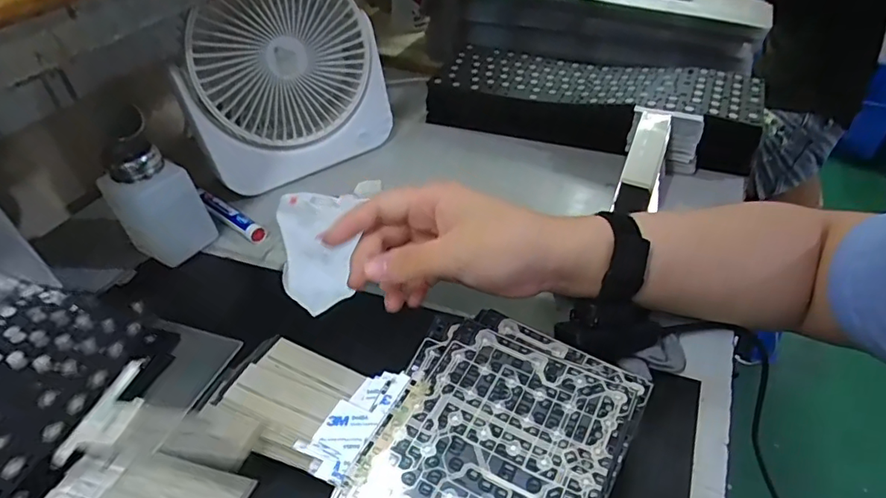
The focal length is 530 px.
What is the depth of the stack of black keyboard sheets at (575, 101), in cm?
60.5
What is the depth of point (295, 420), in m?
0.319
